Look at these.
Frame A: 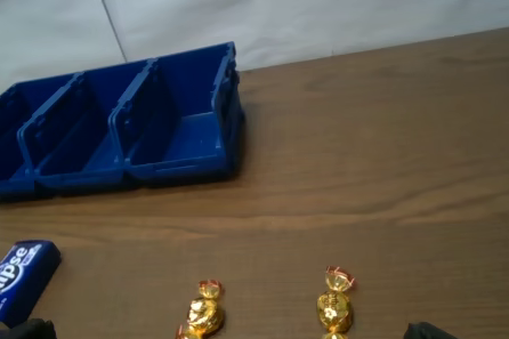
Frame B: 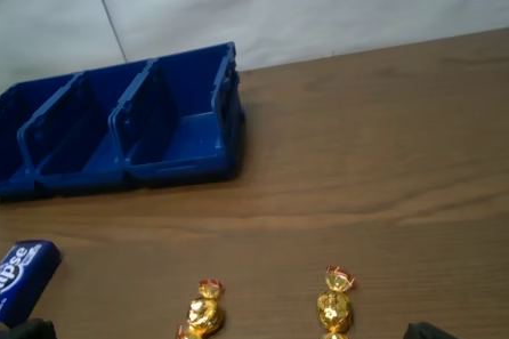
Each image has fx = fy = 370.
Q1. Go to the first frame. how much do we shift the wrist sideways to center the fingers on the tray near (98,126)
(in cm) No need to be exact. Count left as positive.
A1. +18

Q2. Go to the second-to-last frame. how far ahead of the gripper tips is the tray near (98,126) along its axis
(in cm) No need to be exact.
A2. 39

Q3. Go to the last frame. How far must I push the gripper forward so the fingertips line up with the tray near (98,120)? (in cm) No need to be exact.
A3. 40

